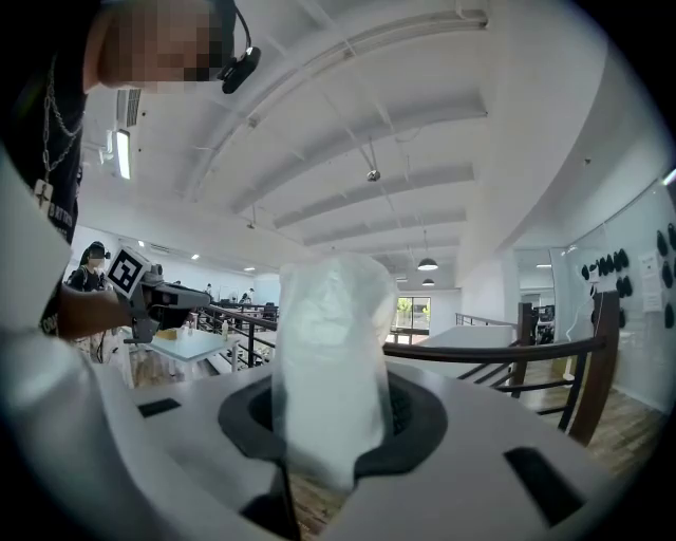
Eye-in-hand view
Find the depth of pixel (303, 202).
[A] 13.79 meters
[B] 3.84 meters
[C] 7.28 meters
[D] 2.03 meters
B

If you measured from the camera, how much farther would pixel (445, 221) be than pixel (259, 137)?
[A] 3.86 meters
[B] 1.85 meters
[C] 0.43 meters
[D] 0.89 meters
B

Please report the distance between the lens and pixel (431, 185).
[A] 1.92 meters
[B] 2.74 meters
[C] 1.35 meters
[D] 3.91 meters
B

what depth is pixel (428, 182) at
[A] 1.35 meters
[B] 0.66 meters
[C] 2.74 meters
[D] 0.33 meters
C

Tell me the distance from the viewpoint to pixel (224, 183).
[A] 2.72 meters
[B] 1.39 meters
A

i need the depth for pixel (336, 180)
[A] 3.05 meters
[B] 1.55 meters
A

Could you tell me how far apart pixel (224, 183) and pixel (303, 202) really are?
[A] 0.50 meters
[B] 0.98 meters
[C] 1.91 meters
C

